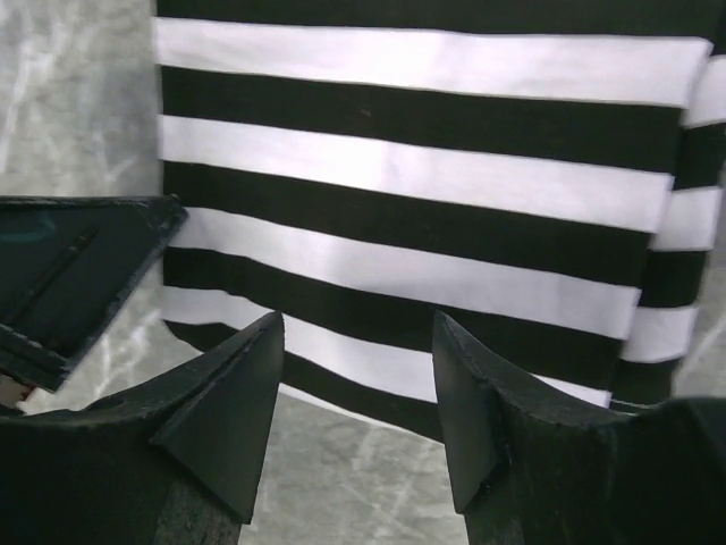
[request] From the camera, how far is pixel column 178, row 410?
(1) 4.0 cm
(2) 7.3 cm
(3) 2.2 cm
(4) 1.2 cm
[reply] 2
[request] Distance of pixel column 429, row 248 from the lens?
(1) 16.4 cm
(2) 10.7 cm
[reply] 1
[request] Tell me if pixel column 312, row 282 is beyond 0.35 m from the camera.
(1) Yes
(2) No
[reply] 2
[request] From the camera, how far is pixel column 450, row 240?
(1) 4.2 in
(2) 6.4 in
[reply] 2
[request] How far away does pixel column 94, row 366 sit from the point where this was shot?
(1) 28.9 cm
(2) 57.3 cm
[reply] 1
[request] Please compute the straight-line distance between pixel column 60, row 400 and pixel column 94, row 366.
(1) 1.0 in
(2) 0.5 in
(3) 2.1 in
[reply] 3
